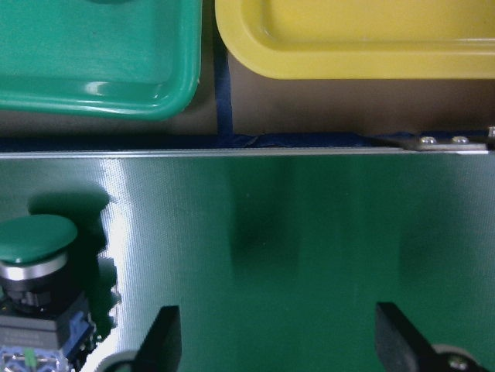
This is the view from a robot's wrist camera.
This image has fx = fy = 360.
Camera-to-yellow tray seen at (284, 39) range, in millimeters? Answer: Roughly 215 mm.
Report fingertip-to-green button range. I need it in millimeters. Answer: roughly 116 mm
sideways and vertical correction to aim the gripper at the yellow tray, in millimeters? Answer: Move 9 mm right and 138 mm up.
